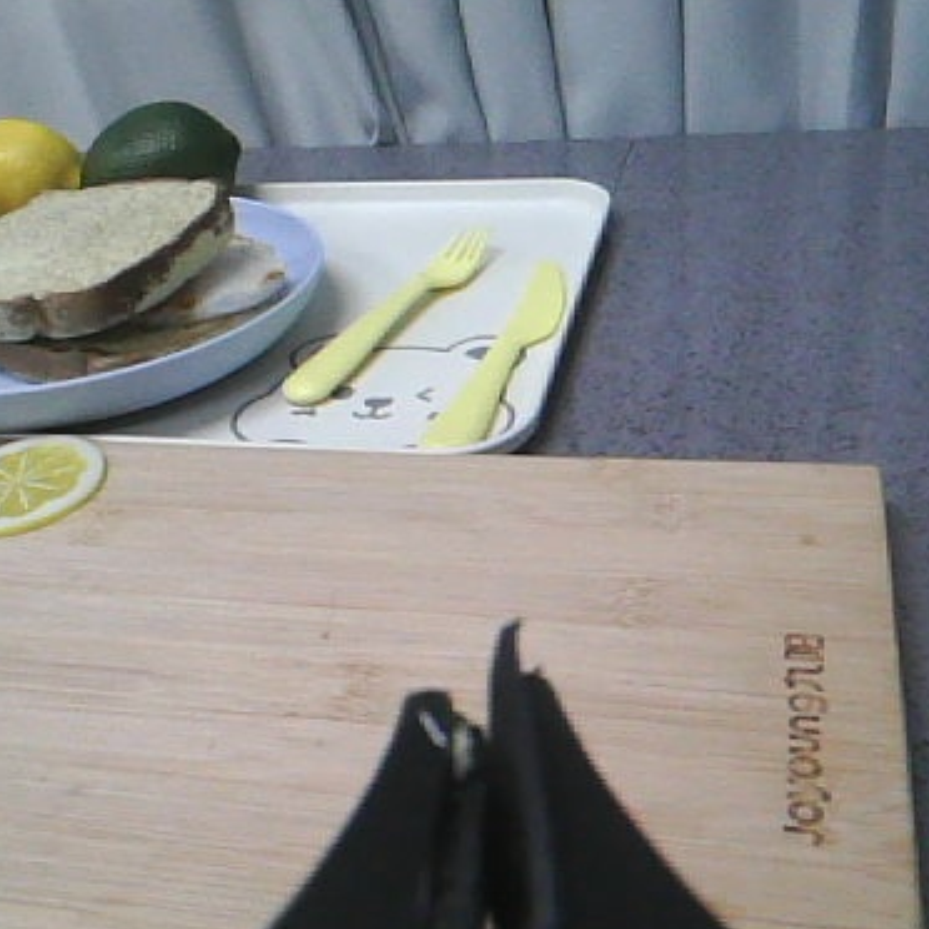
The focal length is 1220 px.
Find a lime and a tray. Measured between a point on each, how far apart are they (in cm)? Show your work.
Lime: at (163, 136), depth ~ 63.7 cm
Tray: at (380, 228), depth ~ 64.8 cm
Gap in the image plane ~ 12.1 cm
Depth gap = 64.8 - 63.7 = 1.1 cm
Straight-line distance = sqrt(gap in the image plane**2 + depth gap**2) = sqrt(12.1**2 + 1.1**2) = 12.1 cm
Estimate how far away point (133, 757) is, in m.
0.33
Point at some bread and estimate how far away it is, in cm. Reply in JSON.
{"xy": [76, 260], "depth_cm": 49.7}
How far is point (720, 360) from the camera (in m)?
0.50
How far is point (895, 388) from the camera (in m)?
0.47
